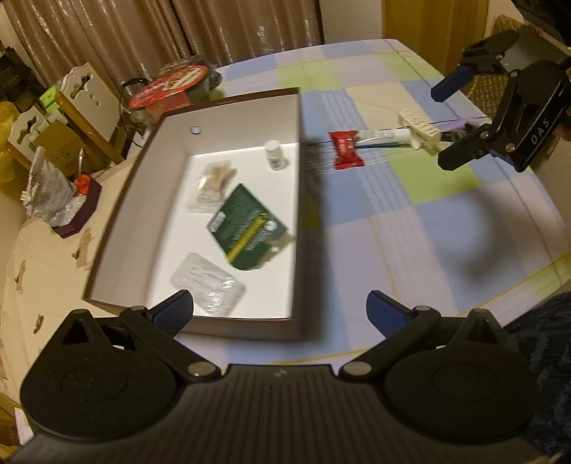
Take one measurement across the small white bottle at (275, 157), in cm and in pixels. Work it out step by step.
Physical size: about 5.1 cm
Edge pixels: (269, 140), (280, 169)
Apparent size = sqrt((280 - 269)^2 + (169 - 140)^2) = 31 px
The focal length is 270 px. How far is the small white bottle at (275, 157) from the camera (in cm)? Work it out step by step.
Depth = focal length * physical size / apparent size = 270 * 5.1 / 31 = 44.4 cm
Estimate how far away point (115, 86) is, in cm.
132.4
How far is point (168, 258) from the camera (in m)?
0.384
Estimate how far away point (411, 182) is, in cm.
37.7
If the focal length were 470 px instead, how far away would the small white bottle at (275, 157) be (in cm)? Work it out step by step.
Depth = focal length * physical size / apparent size = 470 * 5.1 / 31 = 77.3 cm
